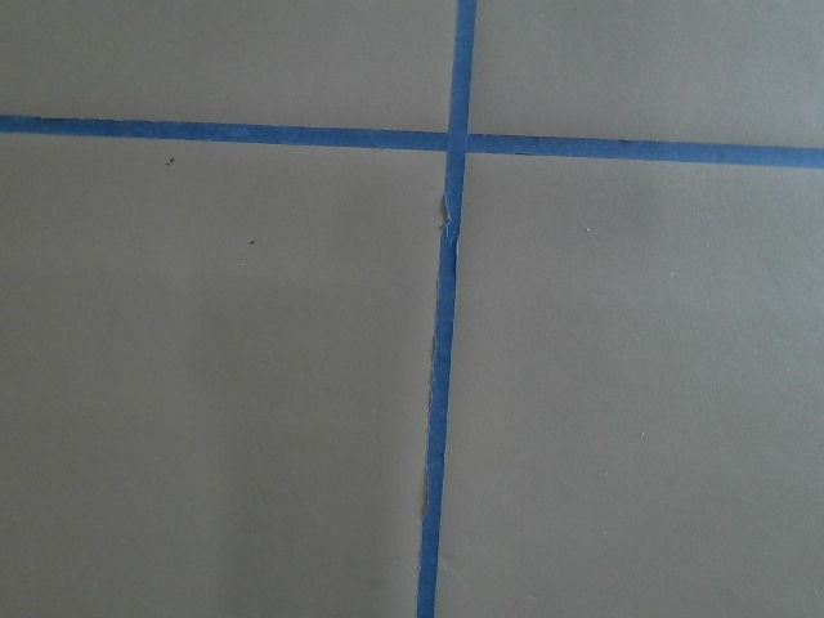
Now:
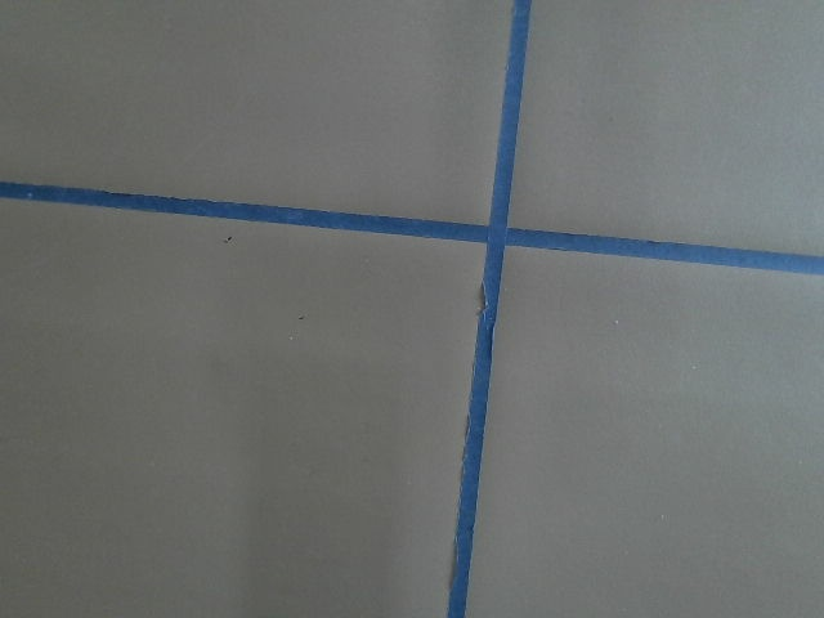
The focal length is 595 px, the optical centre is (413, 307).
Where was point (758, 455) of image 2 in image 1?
[743, 364]
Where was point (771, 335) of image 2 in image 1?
[755, 235]
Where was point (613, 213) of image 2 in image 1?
[581, 111]
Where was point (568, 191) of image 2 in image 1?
[532, 90]
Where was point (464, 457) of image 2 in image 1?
[431, 381]
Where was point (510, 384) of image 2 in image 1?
[477, 301]
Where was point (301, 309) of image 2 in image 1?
[252, 233]
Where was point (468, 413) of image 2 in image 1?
[433, 335]
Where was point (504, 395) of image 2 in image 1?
[471, 314]
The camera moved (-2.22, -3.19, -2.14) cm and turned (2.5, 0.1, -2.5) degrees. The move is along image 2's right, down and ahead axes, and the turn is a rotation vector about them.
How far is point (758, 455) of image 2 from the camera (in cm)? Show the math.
Same point in image 1: (743, 364)
Lens distortion: small
With the camera's turn undone = (743, 364) rotated by (-2.5, -0.1, 2.5) degrees = (740, 405)
Shift in y = 405 - 455 = -50 px
Pixels from centre = 405 - 307 = 98 px
Depth = (focal length · move down - pixels from centre · move ahead) / shift = (595 · (-3.19) - 98 · (-2.14)) / (-50) = (-1898.05 - (-209.72)) / (-50) = -1688.33 / (-50) = 33.8 cm
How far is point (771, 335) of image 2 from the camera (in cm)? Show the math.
Same point in image 1: (755, 235)
Lens distortion: small
With the camera's turn undone = (755, 235) rotated by (-2.5, -0.1, 2.5) degrees = (755, 276)
Shift in y = 276 - 335 = -59 px
Pixels from centre = 276 - 307 = -31 px
Depth = (focal length · move down - pixels from centre · move ahead) / shift = (595 · (-3.19) - (-31) · (-2.14)) / (-59) = (-1898.05 - 66.34) / (-59) = -1964.39 / (-59) = 33.3 cm
